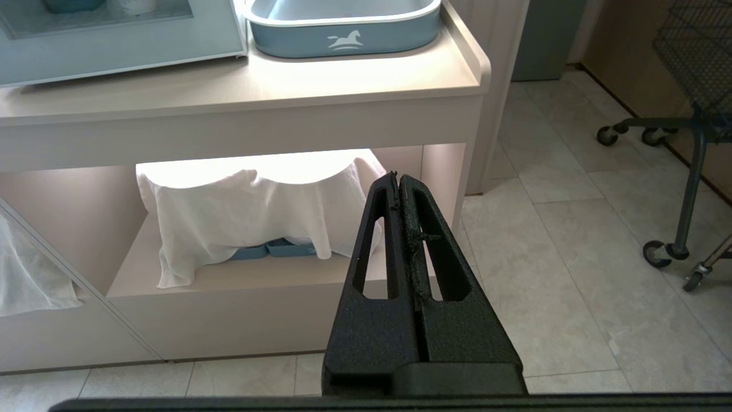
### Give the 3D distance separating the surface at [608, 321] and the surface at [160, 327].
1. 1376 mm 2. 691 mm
1

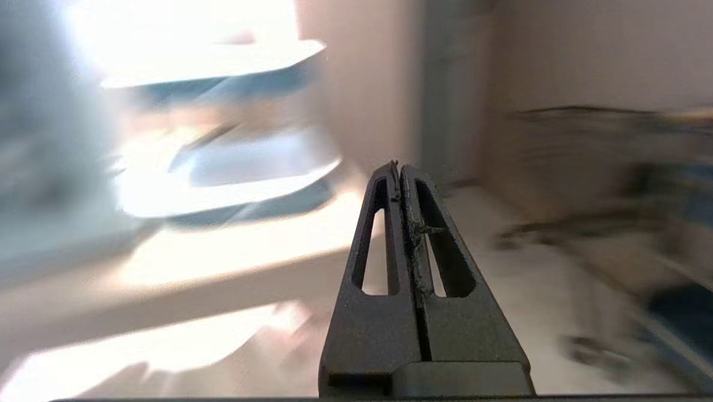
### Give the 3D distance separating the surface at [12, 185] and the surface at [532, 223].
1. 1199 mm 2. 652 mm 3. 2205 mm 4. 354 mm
3

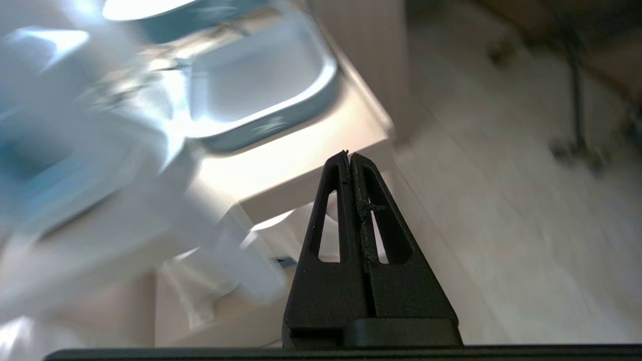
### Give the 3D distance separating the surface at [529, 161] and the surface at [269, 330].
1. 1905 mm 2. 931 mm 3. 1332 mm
3

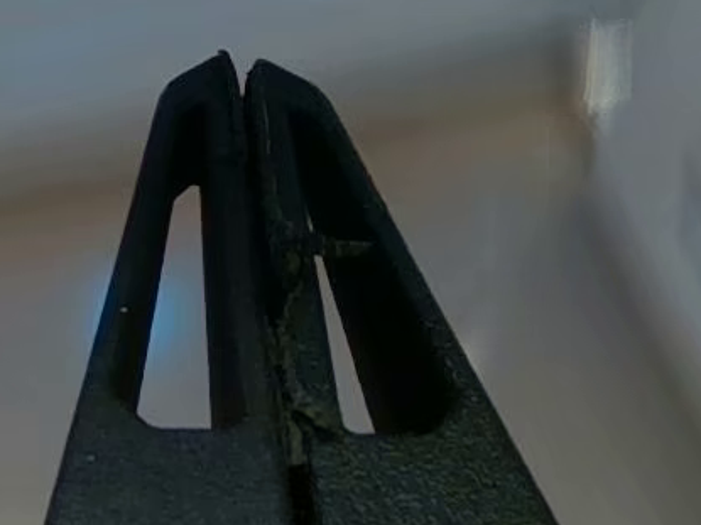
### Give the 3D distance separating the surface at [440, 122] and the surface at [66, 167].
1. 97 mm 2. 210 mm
1

